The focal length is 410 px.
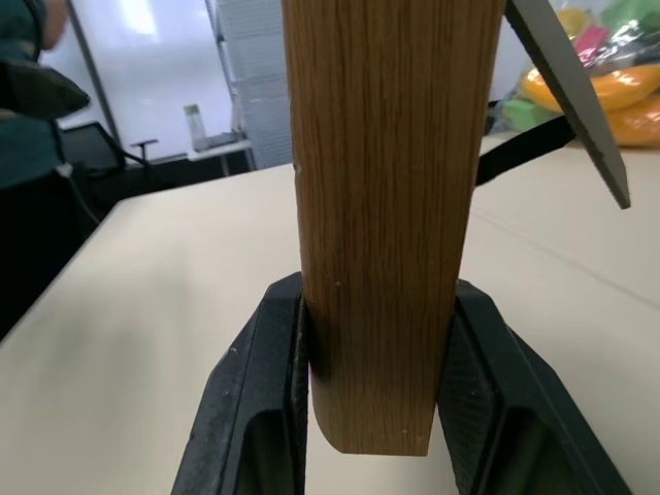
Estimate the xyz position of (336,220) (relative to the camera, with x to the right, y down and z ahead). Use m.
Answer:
(0.002, -0.004, 0.068)

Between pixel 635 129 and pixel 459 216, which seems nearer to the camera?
pixel 459 216

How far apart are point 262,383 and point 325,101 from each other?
4.4cm

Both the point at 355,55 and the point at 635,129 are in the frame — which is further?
the point at 635,129

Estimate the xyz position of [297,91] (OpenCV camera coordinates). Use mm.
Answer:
(-4, -24, 64)

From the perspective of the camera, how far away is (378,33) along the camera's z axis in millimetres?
59

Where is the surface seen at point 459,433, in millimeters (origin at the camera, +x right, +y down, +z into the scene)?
(24, 33, 72)

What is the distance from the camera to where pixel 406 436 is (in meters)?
0.092

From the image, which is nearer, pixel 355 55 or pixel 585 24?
pixel 355 55

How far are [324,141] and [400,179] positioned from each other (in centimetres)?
1.4

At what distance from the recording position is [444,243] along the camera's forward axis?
0.225 ft

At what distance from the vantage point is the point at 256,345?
0.066 meters

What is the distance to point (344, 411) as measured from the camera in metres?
0.090

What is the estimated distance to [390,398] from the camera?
85 millimetres

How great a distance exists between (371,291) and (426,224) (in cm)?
1.5

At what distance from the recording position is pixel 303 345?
7.1cm

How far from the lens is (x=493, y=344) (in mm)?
65

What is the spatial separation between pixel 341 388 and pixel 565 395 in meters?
0.041

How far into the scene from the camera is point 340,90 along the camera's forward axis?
0.204 feet

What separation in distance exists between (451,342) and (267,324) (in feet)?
0.111
